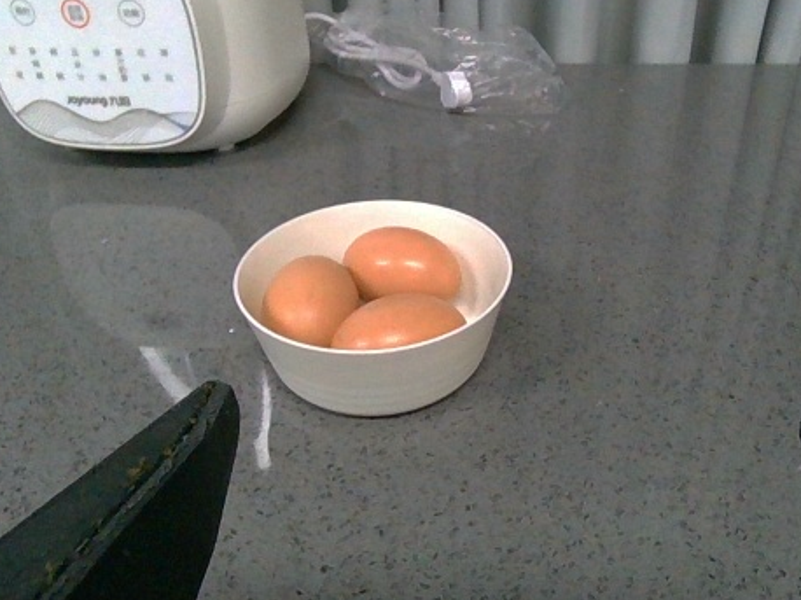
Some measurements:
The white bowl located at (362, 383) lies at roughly 0.262 m from the camera.
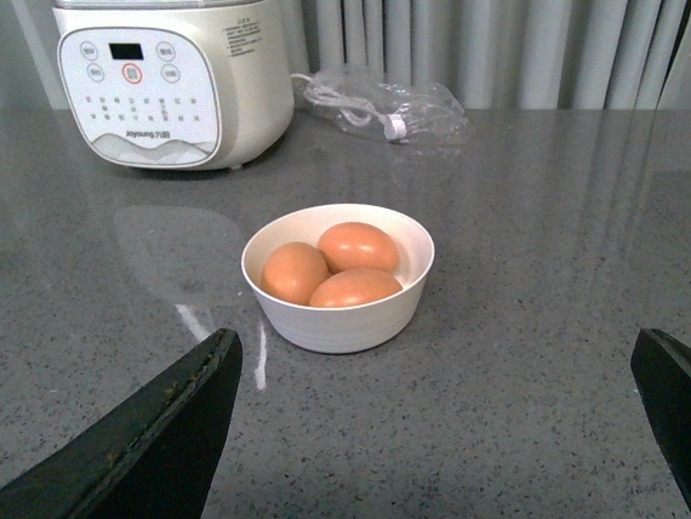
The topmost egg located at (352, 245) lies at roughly 0.318 m from the camera.
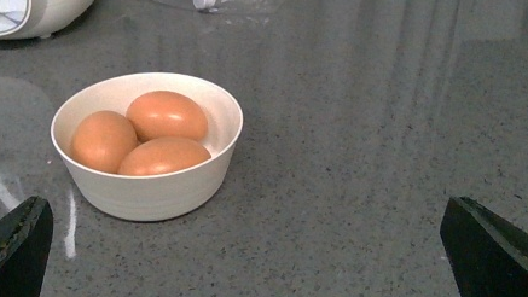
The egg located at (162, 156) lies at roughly 0.272 m from the camera.
